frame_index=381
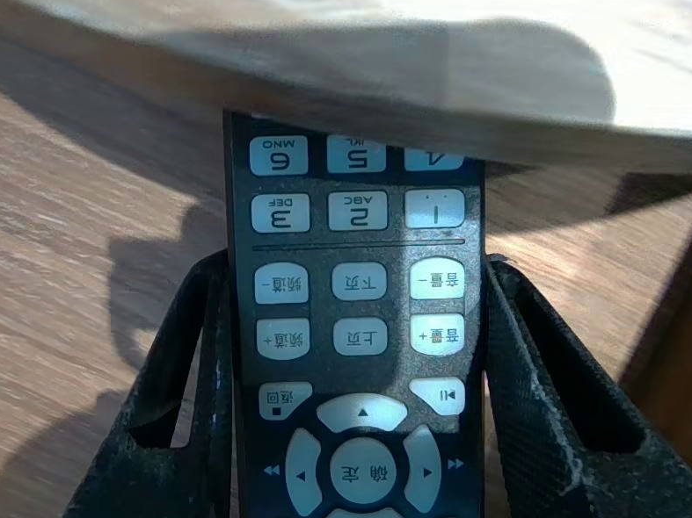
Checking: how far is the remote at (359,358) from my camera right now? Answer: About 90 mm
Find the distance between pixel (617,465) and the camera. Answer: About 67 mm
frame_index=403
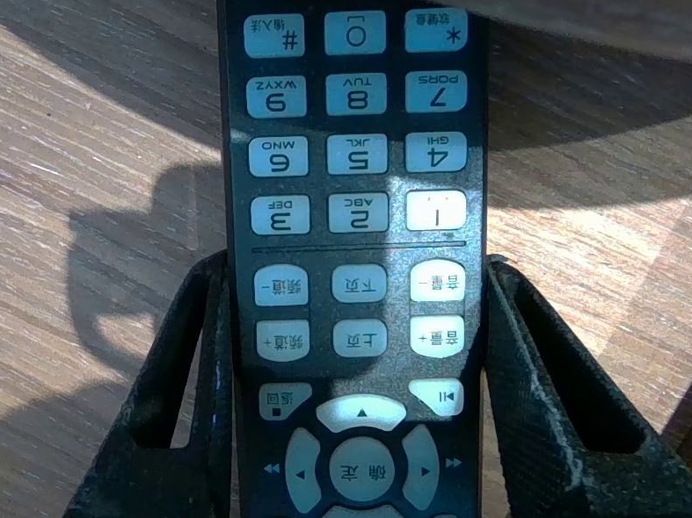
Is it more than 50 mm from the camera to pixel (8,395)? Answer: Yes
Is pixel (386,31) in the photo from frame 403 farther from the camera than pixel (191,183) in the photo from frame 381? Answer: No
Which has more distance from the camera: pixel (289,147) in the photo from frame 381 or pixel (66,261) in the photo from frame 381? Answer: Pixel (66,261) in the photo from frame 381
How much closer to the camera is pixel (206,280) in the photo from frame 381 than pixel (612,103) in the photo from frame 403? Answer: 38 mm
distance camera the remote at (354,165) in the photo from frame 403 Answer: About 91 mm
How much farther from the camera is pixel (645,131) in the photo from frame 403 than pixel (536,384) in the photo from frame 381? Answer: 56 mm
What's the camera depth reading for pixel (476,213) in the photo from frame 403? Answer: About 93 mm
